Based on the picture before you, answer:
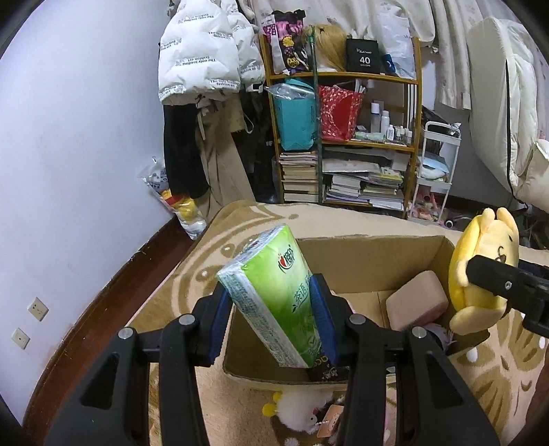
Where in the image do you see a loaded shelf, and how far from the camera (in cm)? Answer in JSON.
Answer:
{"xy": [344, 137], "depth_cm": 88.4}

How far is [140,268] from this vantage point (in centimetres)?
98.2

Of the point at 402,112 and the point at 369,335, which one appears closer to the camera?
the point at 369,335

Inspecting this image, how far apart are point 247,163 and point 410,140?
834 mm

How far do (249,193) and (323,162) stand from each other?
400 millimetres

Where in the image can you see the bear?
(469, 298)

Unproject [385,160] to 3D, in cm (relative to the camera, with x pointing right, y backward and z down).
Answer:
(56.6, -94.9, -32.1)

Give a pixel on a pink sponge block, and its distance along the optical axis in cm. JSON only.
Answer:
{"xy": [416, 304], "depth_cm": 19.0}

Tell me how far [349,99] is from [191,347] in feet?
3.193

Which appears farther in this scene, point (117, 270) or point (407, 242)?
point (117, 270)

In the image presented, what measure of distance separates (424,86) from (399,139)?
0.415 m

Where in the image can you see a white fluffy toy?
[299,410]

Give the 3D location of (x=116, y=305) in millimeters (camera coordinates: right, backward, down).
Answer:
(-816, -817, 427)

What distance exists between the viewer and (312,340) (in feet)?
0.349

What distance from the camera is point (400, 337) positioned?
6.4 centimetres

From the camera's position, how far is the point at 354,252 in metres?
0.229

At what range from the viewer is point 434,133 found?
26.35 inches

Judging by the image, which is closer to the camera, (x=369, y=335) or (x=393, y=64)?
(x=369, y=335)

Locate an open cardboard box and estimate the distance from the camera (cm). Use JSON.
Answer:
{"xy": [361, 254], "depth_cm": 23.1}

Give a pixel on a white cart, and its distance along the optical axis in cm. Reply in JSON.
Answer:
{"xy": [437, 165], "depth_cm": 78.8}

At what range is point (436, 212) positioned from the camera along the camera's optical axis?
94.2cm

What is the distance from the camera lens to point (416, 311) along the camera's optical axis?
0.613 feet

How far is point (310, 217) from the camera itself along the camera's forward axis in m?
0.467
